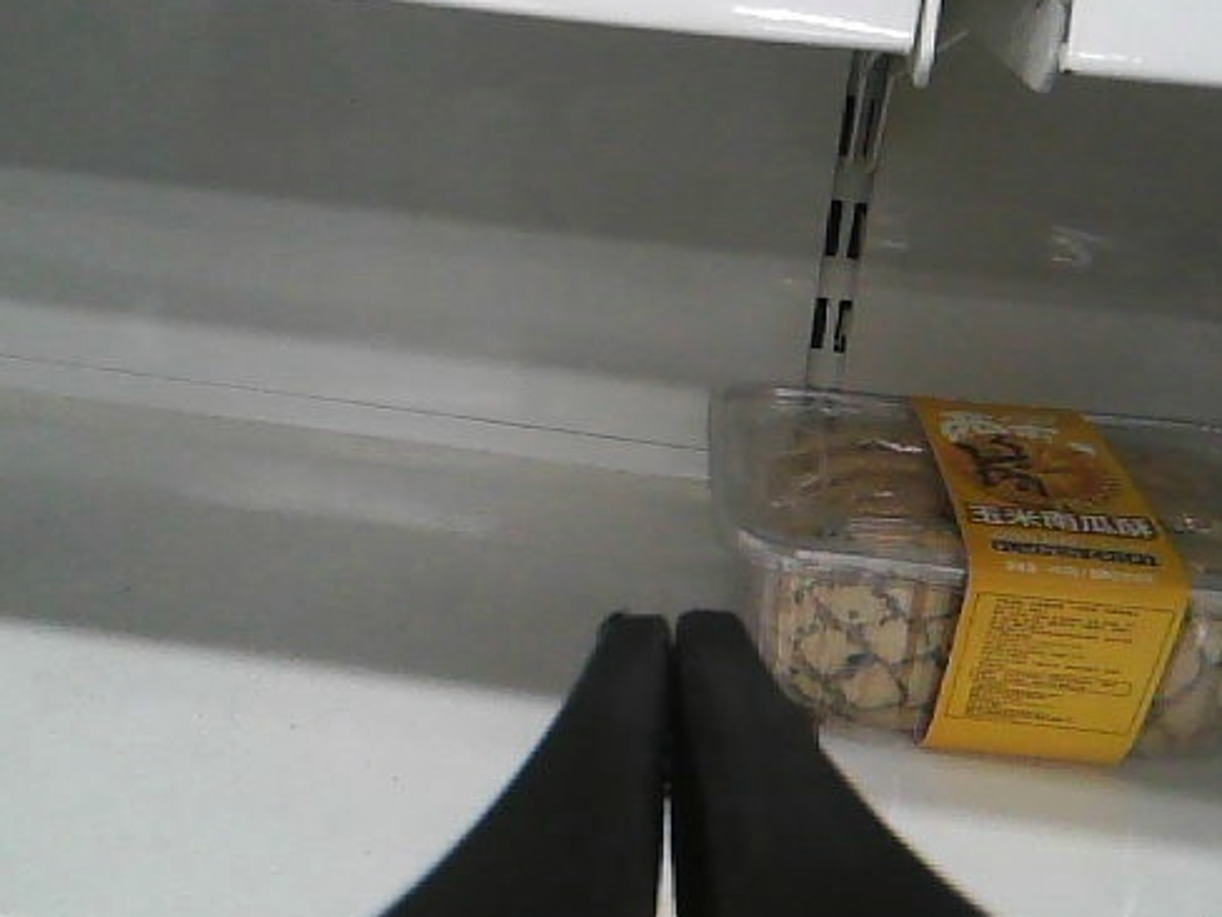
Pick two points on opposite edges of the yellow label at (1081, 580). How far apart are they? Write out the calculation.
Actual span ≈ 7.2 cm
Opposite edges: (966, 581), (1186, 580)
Span in the image = sqrt((1186 - 966)^2 + (581 - 580)^2) = 220 px
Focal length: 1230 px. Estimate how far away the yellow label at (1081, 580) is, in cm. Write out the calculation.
Depth = focal length * actual span / span in the image = 1230 * 7.2 / 220 = 40.3 cm
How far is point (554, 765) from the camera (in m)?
0.087
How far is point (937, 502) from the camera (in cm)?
44.9
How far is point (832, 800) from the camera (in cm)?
8.3
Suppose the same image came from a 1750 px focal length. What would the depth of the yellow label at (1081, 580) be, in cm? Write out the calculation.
Depth = focal length * actual span / span in the image = 1750 * 7.2 / 220 = 57.3 cm
